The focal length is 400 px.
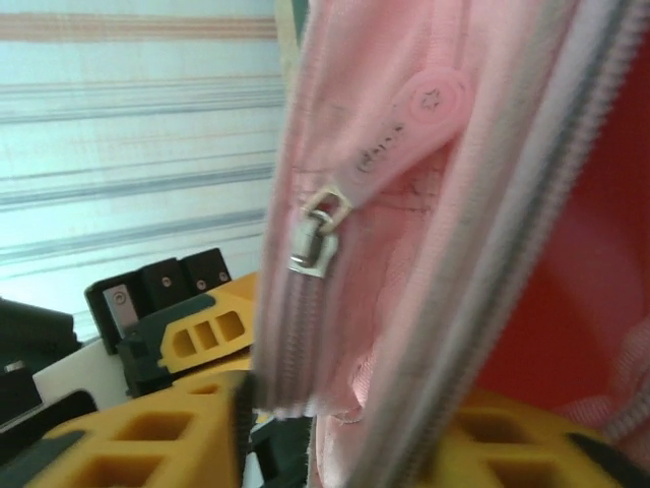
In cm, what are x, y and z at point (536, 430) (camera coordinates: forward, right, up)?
(6.4, 3.4, -3.1)

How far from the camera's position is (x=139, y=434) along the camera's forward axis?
2.72 inches

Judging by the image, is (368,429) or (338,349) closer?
(368,429)

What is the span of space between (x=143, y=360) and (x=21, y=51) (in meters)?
0.58

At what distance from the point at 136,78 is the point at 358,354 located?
0.63 m

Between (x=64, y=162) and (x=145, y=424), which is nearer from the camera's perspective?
(x=145, y=424)

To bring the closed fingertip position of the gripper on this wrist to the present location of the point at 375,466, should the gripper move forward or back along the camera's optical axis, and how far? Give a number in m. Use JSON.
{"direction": "back", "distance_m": 0.028}

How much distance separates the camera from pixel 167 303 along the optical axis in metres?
0.19

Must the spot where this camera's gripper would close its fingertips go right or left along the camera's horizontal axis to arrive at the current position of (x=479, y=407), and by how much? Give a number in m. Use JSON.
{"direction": "right", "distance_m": 0.027}

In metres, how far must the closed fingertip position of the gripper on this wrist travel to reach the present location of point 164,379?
0.09

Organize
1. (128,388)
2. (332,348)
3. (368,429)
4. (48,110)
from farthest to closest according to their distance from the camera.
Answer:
(48,110) > (128,388) > (332,348) > (368,429)

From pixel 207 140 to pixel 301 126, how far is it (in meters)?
0.60

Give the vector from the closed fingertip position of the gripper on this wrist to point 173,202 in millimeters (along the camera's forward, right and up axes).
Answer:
(537, -246, 100)

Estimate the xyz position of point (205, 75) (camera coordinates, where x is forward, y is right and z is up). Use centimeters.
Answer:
(61.5, -18.9, 26.0)

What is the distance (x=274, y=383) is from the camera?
8.9cm

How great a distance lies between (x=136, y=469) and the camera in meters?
0.06

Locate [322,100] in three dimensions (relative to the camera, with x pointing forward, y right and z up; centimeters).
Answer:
(7.5, -0.1, 2.7)

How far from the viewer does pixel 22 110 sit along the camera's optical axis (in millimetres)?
538

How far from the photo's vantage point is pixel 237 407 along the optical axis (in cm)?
7.9

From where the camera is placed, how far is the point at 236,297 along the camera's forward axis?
0.14 meters

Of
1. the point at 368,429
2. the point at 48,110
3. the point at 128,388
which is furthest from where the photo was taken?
the point at 48,110

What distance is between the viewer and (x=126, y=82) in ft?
1.90

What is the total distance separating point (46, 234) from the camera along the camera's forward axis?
57.4 centimetres

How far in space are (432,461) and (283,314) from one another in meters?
0.04

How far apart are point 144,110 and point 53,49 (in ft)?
0.43

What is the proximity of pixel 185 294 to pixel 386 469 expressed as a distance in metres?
0.15

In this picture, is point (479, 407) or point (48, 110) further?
point (48, 110)
